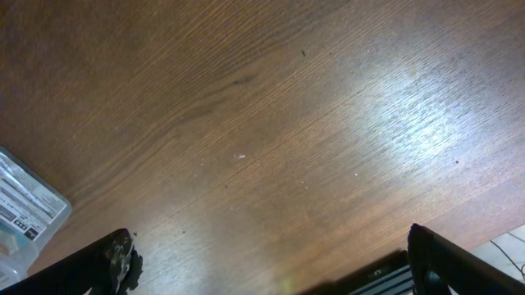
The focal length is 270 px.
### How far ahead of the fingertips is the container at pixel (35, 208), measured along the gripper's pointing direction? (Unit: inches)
Roughly 5.6 inches.

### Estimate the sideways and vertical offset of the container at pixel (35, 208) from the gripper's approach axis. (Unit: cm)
22.8 centimetres to the left / 9.6 centimetres down.

